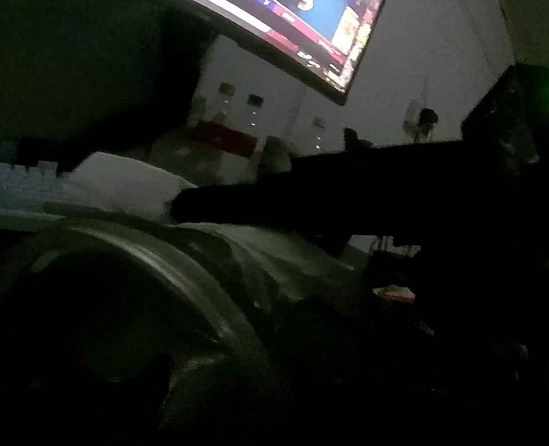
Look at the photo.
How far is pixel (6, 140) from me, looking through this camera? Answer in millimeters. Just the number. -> 404
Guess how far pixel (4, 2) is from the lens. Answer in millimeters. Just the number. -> 334
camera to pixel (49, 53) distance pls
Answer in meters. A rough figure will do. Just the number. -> 0.40
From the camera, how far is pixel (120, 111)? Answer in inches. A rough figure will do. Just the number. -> 19
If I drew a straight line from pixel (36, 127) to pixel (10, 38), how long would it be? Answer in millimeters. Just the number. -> 139
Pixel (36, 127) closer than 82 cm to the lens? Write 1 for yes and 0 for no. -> 1
